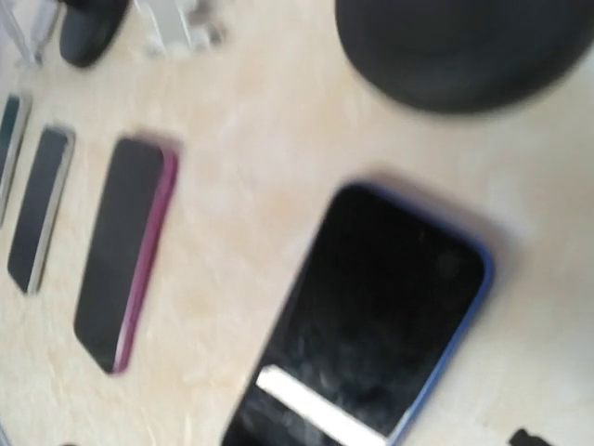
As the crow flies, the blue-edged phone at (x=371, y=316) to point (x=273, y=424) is seven centimetres.
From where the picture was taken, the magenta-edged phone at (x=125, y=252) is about twenty-eight centimetres away.
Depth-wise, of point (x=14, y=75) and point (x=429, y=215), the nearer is point (x=429, y=215).
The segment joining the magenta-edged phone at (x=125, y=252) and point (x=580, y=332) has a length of twenty-four centimetres.
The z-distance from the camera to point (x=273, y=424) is nineteen centimetres.
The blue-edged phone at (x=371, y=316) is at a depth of seventeen centimetres.
